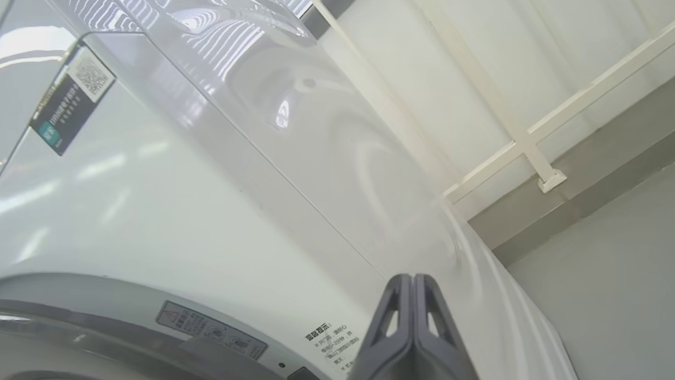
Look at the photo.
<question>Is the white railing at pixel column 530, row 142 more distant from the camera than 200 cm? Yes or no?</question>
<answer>no</answer>
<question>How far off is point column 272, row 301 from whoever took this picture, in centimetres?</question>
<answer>24.6 cm</answer>
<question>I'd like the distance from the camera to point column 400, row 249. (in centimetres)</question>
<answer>34.2 cm</answer>
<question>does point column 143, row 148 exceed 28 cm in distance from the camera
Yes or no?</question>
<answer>no</answer>
